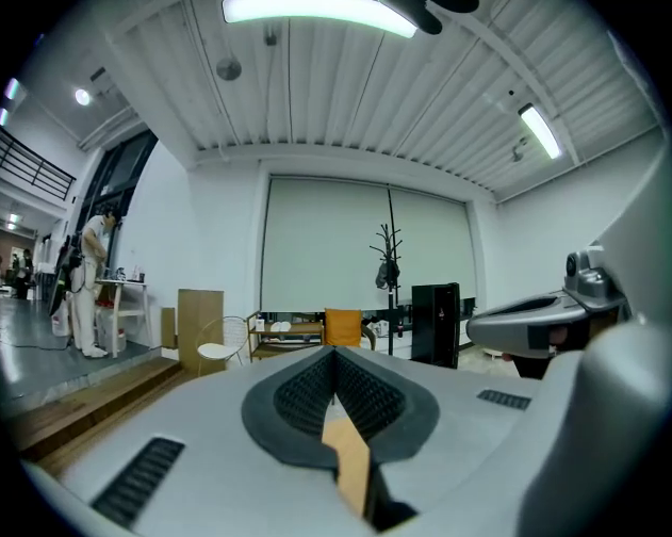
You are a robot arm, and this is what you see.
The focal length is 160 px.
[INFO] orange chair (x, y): <343, 326>
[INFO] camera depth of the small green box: Not in frame
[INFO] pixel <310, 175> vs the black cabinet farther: Pixel <310, 175>
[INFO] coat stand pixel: <389, 262>
